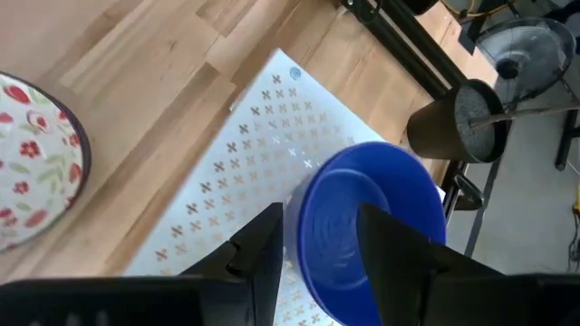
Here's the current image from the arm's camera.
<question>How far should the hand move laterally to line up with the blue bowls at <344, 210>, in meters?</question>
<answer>right by 0.03</answer>
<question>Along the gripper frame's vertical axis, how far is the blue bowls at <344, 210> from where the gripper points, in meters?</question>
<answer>down by 0.06</answer>
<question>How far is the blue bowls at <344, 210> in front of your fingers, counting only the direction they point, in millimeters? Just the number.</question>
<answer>108</answer>
